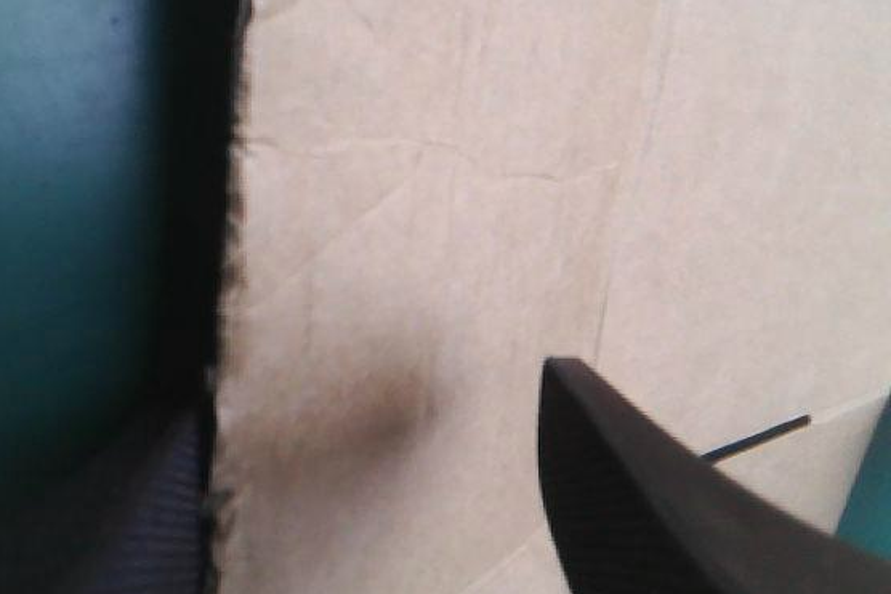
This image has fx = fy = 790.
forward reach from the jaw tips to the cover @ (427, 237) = 18 millimeters
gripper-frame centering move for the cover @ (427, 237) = right: 8 millimeters, then up: 23 millimeters
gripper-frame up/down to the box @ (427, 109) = up: 44 millimeters
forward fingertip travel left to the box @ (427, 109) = 18 millimeters
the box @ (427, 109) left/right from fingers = right: 7 millimeters
